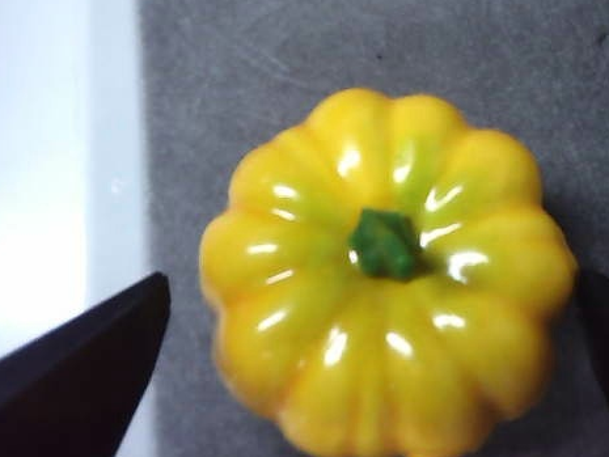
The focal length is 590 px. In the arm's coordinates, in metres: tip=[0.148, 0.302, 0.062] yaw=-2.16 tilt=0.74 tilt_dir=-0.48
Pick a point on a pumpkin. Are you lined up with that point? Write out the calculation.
Pumpkin: pixel (381, 274)
Where the gripper would land if lowered straight down: (377, 290)
Error right in the image ≈ 0.002 m
Error up in the image ≈ 0.001 m
Image right, in the arm's axes = (cos(yaw), sin(yaw)) = (cos(-2.16), sin(-2.16)) = (-0.556, -0.831)
Image up, in the arm's axes = (-sin(yaw), cos(yaw)) = (0.831, -0.556)
Move = error right × image right + error up × image up = 0.002 × (-0.556, -0.831) + 0.001 × (0.831, -0.556) = (0.000, -0.002) m
Goal = tip + move = (0.148, 0.302) + (0.000, -0.002) = (0.148, 0.300) m
Distance to move = √(0.000² + (-0.002)²) = 0.002 m
Lined up (within 0.02 m)? 0.002 < 0.02, so yes
